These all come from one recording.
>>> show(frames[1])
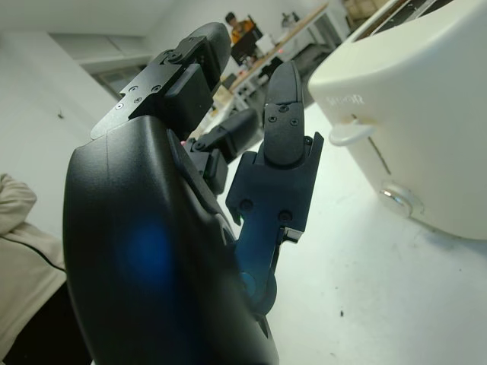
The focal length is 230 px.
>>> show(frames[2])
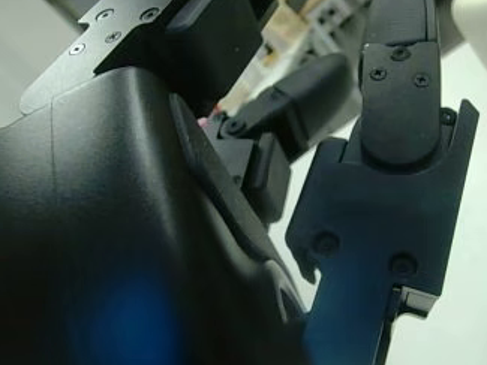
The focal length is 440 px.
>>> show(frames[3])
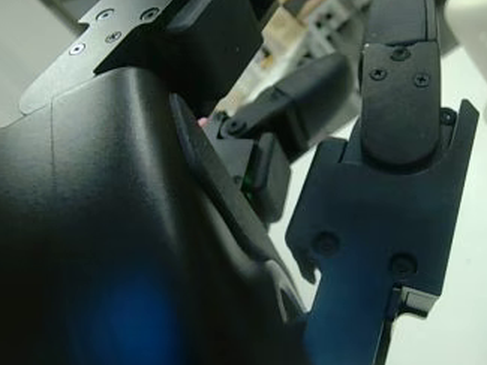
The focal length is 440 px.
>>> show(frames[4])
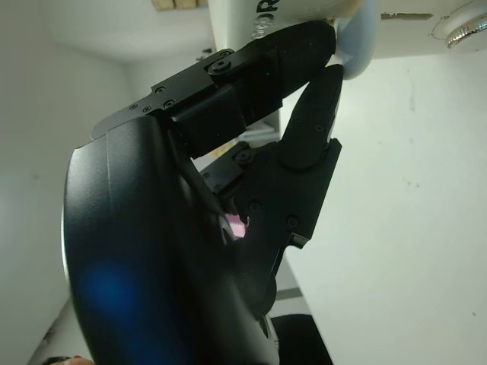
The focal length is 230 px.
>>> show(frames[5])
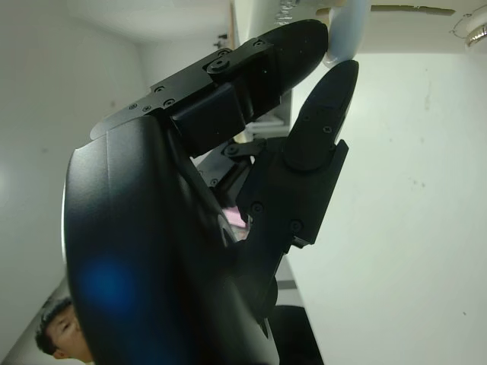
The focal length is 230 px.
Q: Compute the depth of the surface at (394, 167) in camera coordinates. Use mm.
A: 250 mm
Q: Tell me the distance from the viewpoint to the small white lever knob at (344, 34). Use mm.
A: 99 mm
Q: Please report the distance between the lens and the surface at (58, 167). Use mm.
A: 2960 mm
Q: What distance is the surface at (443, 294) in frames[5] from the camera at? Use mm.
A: 201 mm
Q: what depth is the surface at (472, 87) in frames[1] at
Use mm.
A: 120 mm
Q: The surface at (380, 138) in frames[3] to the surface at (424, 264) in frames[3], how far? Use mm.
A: 25 mm
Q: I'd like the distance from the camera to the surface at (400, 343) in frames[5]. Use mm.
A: 258 mm
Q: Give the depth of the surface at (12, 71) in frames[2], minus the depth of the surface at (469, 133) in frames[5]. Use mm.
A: 3003 mm
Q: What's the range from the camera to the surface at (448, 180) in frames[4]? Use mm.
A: 185 mm
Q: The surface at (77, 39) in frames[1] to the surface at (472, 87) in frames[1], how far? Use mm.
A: 4646 mm
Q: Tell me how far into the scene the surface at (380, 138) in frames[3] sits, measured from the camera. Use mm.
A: 82 mm
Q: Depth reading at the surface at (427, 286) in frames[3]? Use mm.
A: 73 mm
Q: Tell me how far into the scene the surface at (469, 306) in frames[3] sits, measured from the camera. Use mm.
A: 278 mm
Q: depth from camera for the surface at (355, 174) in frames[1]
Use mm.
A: 333 mm
